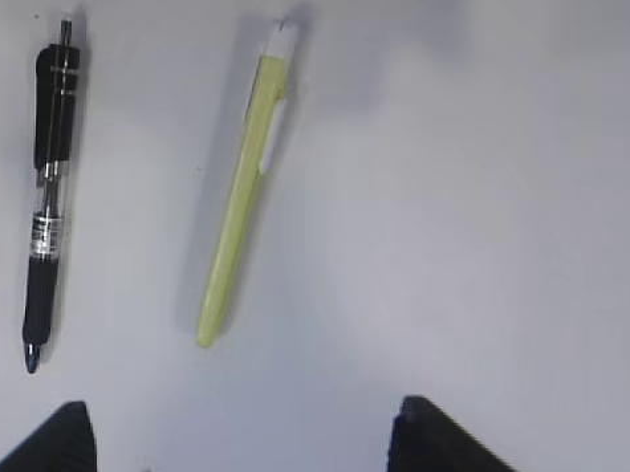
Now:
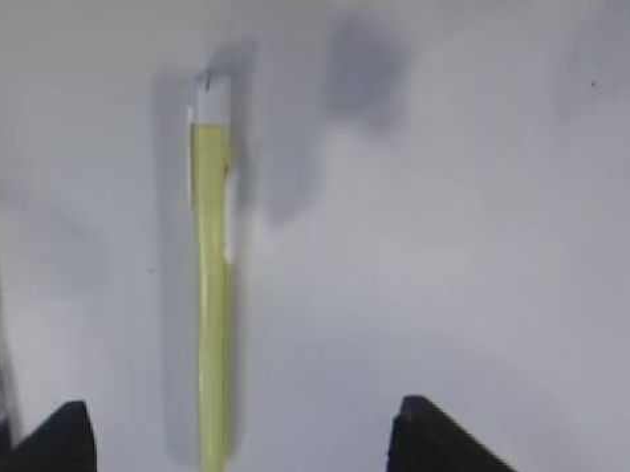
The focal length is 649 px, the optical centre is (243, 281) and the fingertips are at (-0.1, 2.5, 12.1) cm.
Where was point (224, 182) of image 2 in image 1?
[273, 109]
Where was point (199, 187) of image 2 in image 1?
[253, 107]
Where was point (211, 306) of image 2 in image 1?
[237, 208]
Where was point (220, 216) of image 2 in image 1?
[264, 134]
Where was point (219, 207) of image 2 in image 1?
[264, 127]
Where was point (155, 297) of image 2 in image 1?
[196, 192]
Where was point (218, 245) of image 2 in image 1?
[256, 157]
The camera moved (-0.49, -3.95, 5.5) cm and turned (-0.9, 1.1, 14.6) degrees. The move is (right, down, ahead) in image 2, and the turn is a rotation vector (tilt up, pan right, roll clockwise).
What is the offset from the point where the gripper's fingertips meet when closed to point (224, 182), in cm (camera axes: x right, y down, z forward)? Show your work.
In image 1: (273, 109)
Lens distortion: small
With the camera's turn undone = (273, 109) rotated by (0.9, -1.1, -14.6) degrees = (215, 98)
Disparity in y = 98 − 182 = -84 px
Pixels from centre = 98 − 281 = -183 px
Depth = (focal length × move down − pixels from centre × move ahead) / disparity = (649 × (-3.95) − (-183) × 5.5) / (-84) = (-2563.55 − (-1006.5)) / (-84) = -1557.05 / (-84) = 18.5 cm
Right of the camera = (x − centre x) × depth / focal length = (224 − 243) × 18.5 / 649 = -0.5 cm
Down from the camera = (y − centre y) × depth / focal length = (182 − 281) × 18.5 / 649 = -2.8 cm
Offset = (right, down, depth) − fingertips = (-0.5, -2.8, 18.5) − (-0.1, 2.5, 12.1) = (-0.4, -5.3, 6.4) cm
Is that point where the fingertips would close? no
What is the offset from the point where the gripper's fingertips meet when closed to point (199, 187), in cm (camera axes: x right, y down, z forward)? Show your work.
In image 1: (253, 107)
Lens distortion: small
With the camera's turn undone = (253, 107) rotated by (0.9, -1.1, -14.6) degrees = (195, 101)
Disparity in y = 101 − 187 = -86 px
Pixels from centre = 101 − 281 = -180 px
Depth = (focal length × move down − pixels from centre × move ahead) / disparity = (649 × (-3.95) − (-180) × 5.5) / (-86) = (-2563.55 − (-990)) / (-86) = -1573.55 / (-86) = 18.3 cm
Right of the camera = (x − centre x) × depth / focal length = (199 − 243) × 18.3 / 649 = -1.2 cm
Down from the camera = (y − centre y) × depth / focal length = (187 − 281) × 18.3 / 649 = -2.7 cm
Offset = (right, down, depth) − fingertips = (-1.2, -2.7, 18.3) − (-0.1, 2.5, 12.1) = (-1.1, -5.2, 6.2) cm
Is that point where the fingertips would close? no
